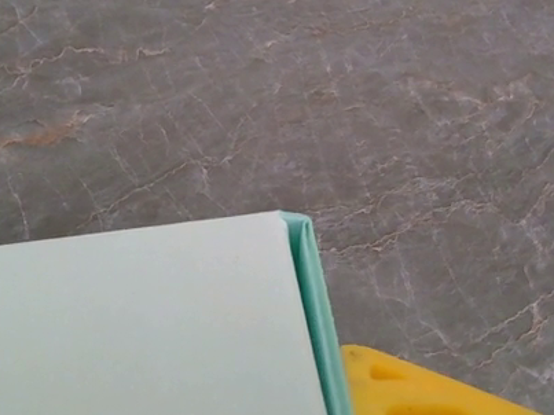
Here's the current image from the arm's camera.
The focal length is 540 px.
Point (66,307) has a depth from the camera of 2.6in.
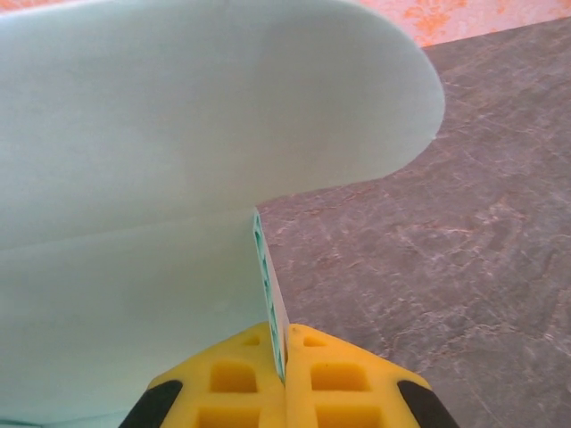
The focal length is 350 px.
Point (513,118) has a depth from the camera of 11.3in.
